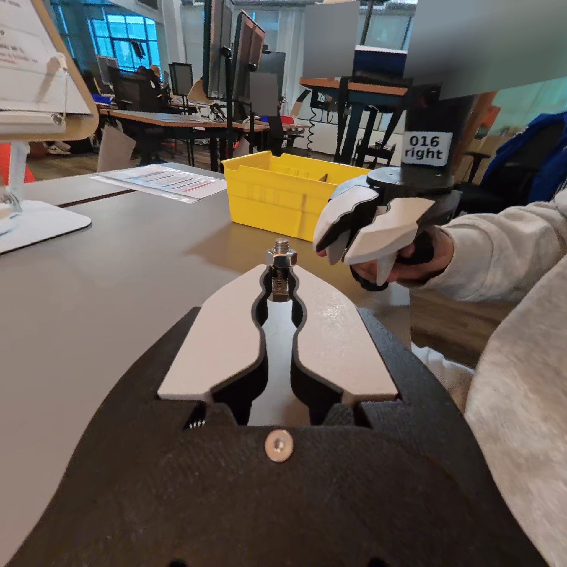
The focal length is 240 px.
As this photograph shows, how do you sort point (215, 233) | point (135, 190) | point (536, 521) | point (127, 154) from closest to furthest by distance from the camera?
point (536, 521) → point (215, 233) → point (135, 190) → point (127, 154)

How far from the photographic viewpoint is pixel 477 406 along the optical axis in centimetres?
20.1

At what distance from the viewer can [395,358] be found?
7.4cm

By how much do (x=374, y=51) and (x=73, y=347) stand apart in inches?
70.70

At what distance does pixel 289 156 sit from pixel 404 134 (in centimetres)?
36.5

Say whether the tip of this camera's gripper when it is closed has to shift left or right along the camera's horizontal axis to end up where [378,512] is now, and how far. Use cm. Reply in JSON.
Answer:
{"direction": "right", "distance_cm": 1.8}

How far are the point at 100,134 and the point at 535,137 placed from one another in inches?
212.91

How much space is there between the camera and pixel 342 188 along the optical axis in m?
0.215

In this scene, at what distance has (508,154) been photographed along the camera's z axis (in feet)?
6.369

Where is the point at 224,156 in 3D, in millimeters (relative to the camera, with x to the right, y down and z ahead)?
(-789, -1707, 3201)

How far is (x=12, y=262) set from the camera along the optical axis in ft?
0.926

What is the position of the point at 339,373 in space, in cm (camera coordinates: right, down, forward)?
(1.6, 2.6, 6.9)

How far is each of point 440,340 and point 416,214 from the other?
1.417m

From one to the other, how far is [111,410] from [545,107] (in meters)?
6.300

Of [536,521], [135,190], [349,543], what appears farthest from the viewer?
[135,190]

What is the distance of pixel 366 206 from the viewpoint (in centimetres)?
19.1

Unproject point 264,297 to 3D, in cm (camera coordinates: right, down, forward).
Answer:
(-0.8, 0.6, 10.2)

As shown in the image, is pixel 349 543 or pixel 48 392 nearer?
pixel 349 543

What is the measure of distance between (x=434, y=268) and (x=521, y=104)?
5945mm

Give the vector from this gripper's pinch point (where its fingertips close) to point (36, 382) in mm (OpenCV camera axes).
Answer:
(-179, 82, 29)

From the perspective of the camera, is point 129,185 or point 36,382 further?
point 129,185

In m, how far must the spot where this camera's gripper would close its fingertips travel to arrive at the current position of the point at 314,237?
0.041

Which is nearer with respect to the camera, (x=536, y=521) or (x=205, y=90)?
(x=536, y=521)

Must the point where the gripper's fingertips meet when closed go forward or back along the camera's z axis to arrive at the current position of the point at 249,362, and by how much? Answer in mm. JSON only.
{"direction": "back", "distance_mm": 72}

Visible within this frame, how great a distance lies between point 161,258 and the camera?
324mm

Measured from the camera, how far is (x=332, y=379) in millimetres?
68

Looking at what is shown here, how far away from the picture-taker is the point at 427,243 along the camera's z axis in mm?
184
